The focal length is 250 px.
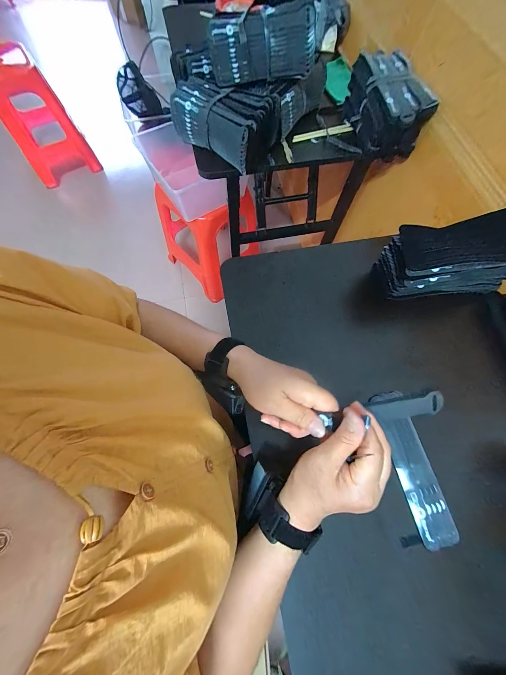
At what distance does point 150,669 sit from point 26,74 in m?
1.864

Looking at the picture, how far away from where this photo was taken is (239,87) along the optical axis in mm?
509

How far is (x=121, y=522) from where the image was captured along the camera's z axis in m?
0.171

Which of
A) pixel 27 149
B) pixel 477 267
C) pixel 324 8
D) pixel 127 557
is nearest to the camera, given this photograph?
pixel 127 557

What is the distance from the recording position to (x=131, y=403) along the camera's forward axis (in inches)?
7.96

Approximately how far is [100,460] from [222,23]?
27.75 inches

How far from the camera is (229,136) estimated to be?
50.6cm

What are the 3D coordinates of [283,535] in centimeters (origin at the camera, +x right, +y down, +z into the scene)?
(3.3, 20.8, 25.8)

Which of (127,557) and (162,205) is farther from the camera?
(162,205)

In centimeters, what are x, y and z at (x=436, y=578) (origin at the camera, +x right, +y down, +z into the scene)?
(28.7, 37.8, 38.5)

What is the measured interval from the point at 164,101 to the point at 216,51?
2.927 ft

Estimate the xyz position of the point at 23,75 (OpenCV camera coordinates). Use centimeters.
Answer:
(-99.6, -113.6, 106.8)

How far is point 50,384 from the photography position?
169 mm

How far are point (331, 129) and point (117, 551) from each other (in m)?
0.832

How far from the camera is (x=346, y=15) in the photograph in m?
0.673

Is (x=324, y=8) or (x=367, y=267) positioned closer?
(x=367, y=267)

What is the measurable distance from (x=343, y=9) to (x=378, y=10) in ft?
0.444

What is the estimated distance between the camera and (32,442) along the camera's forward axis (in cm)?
14.8

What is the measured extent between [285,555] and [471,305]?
1.633 feet

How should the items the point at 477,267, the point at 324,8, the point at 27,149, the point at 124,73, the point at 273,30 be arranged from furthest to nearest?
the point at 27,149
the point at 124,73
the point at 324,8
the point at 273,30
the point at 477,267

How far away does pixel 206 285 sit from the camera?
1.159m

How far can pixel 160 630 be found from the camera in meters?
0.171

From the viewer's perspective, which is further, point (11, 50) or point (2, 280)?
point (11, 50)
